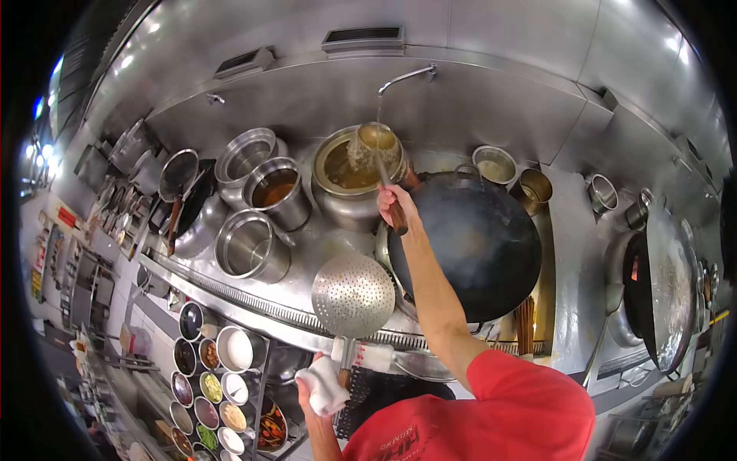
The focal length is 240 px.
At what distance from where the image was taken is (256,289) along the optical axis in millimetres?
808

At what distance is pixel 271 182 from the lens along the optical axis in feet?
2.75

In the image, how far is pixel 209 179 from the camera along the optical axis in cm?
84.2

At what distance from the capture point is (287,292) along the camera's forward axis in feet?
2.65

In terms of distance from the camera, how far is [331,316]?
0.69m

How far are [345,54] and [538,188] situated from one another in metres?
0.90

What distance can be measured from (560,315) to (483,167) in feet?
2.19

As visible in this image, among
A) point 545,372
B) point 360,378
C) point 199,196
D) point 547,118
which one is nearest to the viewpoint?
point 545,372

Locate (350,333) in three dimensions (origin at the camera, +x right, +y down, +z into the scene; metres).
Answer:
(-0.087, 0.318, 0.648)

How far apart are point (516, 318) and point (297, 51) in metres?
1.28

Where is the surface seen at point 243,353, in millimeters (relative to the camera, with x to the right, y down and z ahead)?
(-414, 387, 551)

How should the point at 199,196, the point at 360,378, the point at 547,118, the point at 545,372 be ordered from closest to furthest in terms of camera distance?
the point at 545,372
the point at 547,118
the point at 199,196
the point at 360,378

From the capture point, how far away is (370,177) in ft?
2.51

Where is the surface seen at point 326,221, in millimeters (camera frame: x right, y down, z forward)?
(-206, -17, 899)

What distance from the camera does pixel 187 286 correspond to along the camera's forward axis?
2.411ft

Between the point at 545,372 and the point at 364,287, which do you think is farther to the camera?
the point at 364,287

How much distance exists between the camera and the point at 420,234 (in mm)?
484

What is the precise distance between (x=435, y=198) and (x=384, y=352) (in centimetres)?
49.5

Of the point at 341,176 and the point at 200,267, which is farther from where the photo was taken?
the point at 200,267

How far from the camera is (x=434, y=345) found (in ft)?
1.20

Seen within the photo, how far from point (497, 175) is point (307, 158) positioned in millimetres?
879

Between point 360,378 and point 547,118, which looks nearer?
point 547,118

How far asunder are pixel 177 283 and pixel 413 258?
102.7 cm
